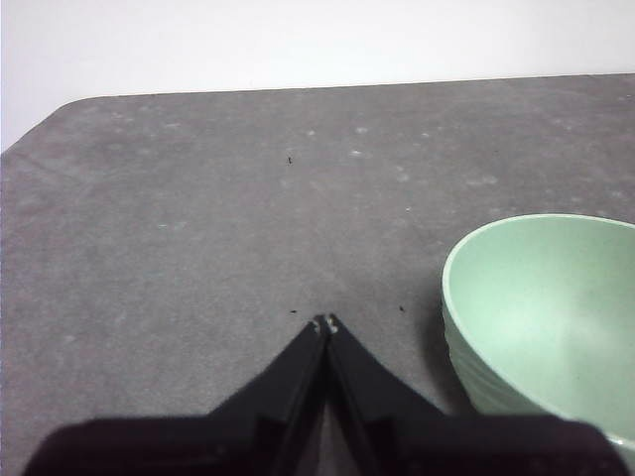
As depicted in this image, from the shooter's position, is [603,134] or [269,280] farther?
[603,134]

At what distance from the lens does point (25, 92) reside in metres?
0.724

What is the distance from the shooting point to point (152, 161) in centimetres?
52.0

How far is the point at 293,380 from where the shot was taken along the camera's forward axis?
0.091m

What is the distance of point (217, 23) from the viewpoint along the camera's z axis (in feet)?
2.289

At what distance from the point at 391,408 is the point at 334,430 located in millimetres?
33

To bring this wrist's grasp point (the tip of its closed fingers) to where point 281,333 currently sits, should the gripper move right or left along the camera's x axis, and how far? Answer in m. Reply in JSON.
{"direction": "left", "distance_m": 0.028}

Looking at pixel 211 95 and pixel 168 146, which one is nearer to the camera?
pixel 168 146

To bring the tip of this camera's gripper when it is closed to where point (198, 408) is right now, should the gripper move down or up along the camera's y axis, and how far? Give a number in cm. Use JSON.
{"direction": "down", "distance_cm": 6.5}

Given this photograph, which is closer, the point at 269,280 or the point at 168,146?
the point at 269,280

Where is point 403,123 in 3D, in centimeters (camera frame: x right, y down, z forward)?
(10.5, -15.6, 60.7)

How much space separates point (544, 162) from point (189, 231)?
379 mm

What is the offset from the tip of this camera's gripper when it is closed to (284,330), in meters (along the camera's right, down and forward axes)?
(-0.026, 0.033, 0.159)

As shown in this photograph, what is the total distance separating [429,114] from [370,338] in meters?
0.436

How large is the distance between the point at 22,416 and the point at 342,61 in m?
0.662

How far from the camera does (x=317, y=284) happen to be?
32.9 cm

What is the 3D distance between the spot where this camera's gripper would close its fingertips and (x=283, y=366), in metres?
0.036

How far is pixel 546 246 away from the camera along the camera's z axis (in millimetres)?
264

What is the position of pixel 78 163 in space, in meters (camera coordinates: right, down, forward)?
(-0.282, -0.087, 0.519)

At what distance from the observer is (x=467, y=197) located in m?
0.432

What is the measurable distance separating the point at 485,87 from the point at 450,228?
443mm

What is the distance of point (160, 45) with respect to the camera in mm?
707

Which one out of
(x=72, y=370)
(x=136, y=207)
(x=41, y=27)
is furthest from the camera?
(x=41, y=27)

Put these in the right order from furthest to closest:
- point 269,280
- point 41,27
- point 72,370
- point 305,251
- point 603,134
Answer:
point 41,27 > point 603,134 > point 305,251 > point 269,280 > point 72,370

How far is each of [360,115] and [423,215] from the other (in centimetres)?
27.6

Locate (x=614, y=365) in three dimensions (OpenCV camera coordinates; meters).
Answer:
(0.159, 0.070, 0.249)

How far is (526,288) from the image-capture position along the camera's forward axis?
27.0 cm
